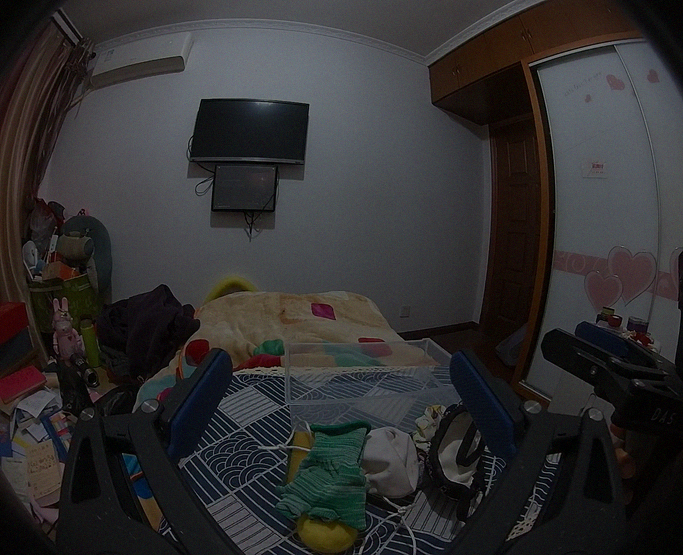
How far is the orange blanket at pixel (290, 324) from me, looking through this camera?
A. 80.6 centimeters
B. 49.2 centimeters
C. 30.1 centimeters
A
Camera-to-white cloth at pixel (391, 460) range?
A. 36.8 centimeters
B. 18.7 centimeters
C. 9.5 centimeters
B
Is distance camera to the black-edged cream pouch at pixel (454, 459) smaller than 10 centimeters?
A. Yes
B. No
B
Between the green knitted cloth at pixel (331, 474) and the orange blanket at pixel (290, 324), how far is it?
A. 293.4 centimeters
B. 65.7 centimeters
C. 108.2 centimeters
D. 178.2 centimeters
B
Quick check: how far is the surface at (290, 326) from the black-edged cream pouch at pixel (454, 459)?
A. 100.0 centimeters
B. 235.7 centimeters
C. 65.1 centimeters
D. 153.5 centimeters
C
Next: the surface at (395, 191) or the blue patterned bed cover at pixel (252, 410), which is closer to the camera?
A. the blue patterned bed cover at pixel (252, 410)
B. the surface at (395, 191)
A
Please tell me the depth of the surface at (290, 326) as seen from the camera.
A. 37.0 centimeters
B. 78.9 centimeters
B
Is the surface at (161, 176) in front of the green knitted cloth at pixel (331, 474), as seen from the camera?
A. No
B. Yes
A
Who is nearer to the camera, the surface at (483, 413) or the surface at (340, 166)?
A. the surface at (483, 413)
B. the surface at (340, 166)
A
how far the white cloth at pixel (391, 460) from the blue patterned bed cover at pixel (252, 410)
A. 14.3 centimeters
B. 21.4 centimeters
B
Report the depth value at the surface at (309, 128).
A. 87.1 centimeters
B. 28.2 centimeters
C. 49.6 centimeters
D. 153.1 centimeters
D
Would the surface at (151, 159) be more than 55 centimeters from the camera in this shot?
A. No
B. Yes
B
